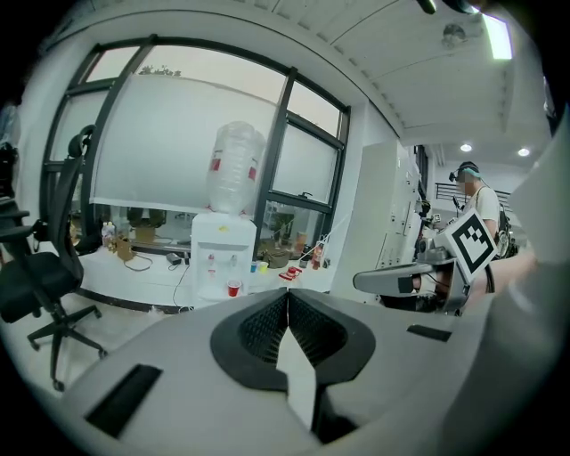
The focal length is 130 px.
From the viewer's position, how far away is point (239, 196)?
2.091ft

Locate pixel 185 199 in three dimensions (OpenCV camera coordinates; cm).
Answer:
(-84.1, -23.1, 97.3)

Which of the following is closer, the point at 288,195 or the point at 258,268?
the point at 258,268

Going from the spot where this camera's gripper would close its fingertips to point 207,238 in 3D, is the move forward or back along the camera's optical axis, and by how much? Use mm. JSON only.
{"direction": "forward", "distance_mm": 453}

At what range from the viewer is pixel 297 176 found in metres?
1.409

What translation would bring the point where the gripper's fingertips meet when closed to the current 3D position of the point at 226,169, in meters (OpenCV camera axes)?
(-0.283, -0.320, 0.465)

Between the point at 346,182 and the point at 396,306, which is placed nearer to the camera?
the point at 396,306

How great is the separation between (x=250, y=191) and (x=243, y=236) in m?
0.245

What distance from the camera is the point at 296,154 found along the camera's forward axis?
1346mm

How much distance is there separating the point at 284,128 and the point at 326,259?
1492 millimetres

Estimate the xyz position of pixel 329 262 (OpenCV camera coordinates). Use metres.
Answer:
(0.511, 0.421, 1.499)

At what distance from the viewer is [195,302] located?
1.913 ft

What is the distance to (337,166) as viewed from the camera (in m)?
1.594

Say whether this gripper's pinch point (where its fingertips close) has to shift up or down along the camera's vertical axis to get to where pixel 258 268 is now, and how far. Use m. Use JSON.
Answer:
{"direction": "down", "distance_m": 0.321}

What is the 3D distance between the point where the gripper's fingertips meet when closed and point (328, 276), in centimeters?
154.4

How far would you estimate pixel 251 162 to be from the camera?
630mm

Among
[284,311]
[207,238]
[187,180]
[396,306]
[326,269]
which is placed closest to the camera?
[284,311]

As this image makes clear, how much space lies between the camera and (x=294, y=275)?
0.992m

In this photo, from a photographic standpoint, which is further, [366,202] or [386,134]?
[386,134]

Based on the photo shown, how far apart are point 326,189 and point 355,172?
16.31 inches

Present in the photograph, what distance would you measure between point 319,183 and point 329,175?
20.8 cm

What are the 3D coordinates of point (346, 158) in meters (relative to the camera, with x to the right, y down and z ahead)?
(0.791, -0.881, 1.560)

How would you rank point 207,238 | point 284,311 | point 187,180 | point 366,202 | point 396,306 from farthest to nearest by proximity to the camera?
1. point 366,202
2. point 187,180
3. point 207,238
4. point 396,306
5. point 284,311

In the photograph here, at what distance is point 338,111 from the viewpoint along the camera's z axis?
1.527 m

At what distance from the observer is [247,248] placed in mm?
672

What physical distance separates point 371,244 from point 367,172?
2.578 feet

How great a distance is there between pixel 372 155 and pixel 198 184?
5.820ft
